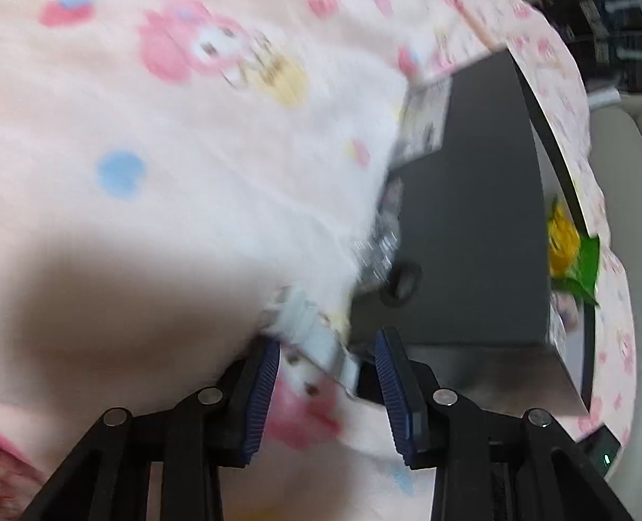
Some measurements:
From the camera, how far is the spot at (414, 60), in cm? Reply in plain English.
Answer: From the lens, the spot at (414, 60) is about 24.8 cm away.
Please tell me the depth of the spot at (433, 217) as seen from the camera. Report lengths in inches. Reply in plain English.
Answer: Looking through the camera, the spot at (433, 217) is about 6.8 in away.
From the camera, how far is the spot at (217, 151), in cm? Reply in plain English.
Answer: From the viewpoint of this photo, the spot at (217, 151) is 11.7 cm away.
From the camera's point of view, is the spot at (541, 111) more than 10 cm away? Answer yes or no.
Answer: yes
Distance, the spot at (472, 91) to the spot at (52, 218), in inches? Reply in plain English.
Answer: The segment joining the spot at (472, 91) and the spot at (52, 218) has a length of 10.5 in.
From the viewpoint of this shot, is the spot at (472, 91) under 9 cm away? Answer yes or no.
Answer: no
